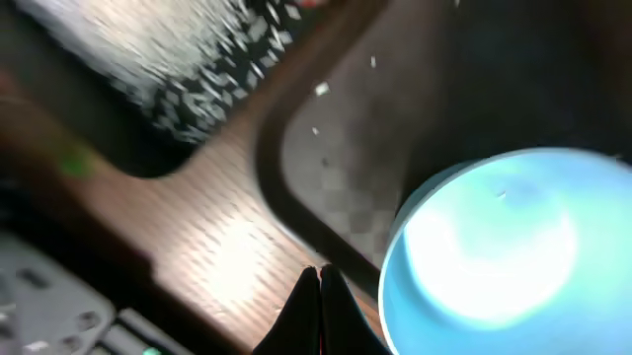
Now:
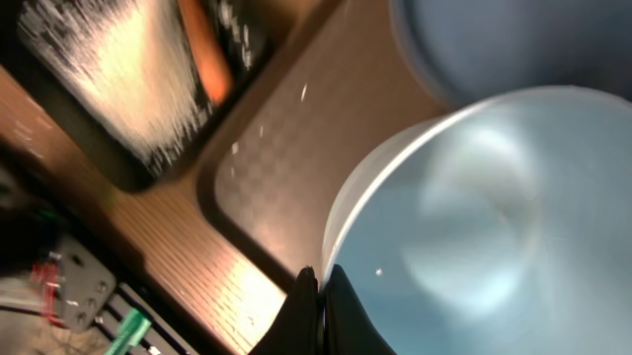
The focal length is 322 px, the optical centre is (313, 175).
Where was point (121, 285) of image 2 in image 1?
[124, 314]
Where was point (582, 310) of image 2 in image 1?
out of view
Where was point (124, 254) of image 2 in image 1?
[116, 257]
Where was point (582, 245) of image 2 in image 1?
out of view
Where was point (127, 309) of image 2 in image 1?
[135, 347]
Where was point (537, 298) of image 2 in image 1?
out of view
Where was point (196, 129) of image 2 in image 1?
[245, 48]
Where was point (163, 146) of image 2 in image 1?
[180, 76]
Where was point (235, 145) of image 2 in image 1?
[322, 84]
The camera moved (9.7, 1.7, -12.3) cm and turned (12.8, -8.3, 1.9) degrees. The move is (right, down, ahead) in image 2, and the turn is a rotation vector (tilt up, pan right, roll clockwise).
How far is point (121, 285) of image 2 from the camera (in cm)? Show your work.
Same point in image 1: (124, 314)
Lens distortion: small
Without the rotation = (124, 314) rotated by (-12.8, 8.3, -1.9) degrees = (168, 401)
Parallax in y = 401 − 285 = 116 px
Pixels from centre = 401 − 175 = 226 px
Depth = (focal length × move down − pixels from centre × move ahead) / parallax = (322 × 1.7 − 226 × (-12.3)) / 116 = (547.4 − (-2779.8)) / 116 = 3327.2 / 116 = 28.7 cm
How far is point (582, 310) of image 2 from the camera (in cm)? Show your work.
Same point in image 1: out of view, so can't triangulate
Depth by eye ≈ 12.3 cm
